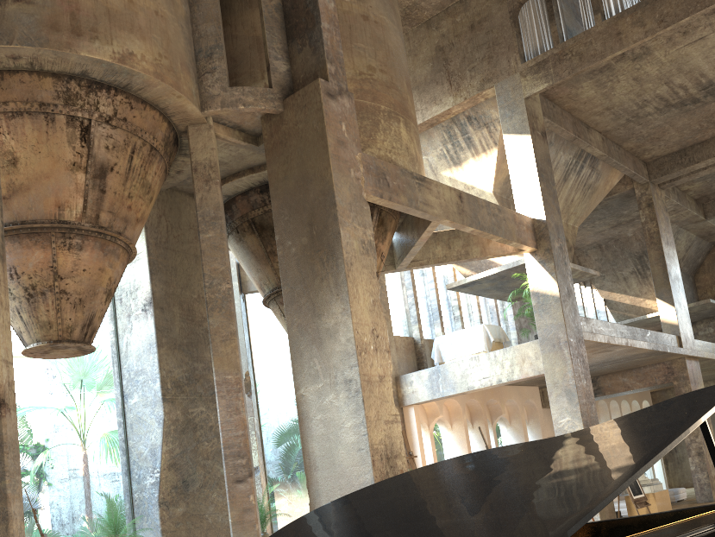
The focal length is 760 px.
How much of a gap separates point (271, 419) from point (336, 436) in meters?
49.4

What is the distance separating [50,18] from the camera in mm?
8370

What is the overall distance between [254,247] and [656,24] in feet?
27.0

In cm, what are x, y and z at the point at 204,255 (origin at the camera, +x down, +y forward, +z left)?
(-15, 955, 188)

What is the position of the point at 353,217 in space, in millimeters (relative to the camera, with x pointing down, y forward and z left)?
(-595, 9340, 48)

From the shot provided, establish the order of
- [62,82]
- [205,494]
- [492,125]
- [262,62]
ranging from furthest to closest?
[492,125] > [262,62] > [205,494] > [62,82]

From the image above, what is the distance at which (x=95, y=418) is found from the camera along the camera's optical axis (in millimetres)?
45999

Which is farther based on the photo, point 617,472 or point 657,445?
point 657,445

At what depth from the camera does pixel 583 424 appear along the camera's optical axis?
13805mm

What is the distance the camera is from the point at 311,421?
899 cm

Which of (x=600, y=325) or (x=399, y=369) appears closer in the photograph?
(x=600, y=325)

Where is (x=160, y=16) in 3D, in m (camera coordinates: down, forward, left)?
(-2.87, 9.39, 2.27)

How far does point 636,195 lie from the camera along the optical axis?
842 inches

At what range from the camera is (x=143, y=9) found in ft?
30.1

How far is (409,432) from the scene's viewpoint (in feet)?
56.0

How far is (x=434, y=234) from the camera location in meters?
15.2

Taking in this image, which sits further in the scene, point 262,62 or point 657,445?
point 262,62

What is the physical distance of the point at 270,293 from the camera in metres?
12.5

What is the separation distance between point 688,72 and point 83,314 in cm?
1374

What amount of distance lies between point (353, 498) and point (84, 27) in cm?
759

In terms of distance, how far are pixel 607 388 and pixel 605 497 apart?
68.7ft

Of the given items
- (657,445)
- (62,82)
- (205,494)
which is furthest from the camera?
(205,494)

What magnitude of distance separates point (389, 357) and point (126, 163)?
3.84 metres
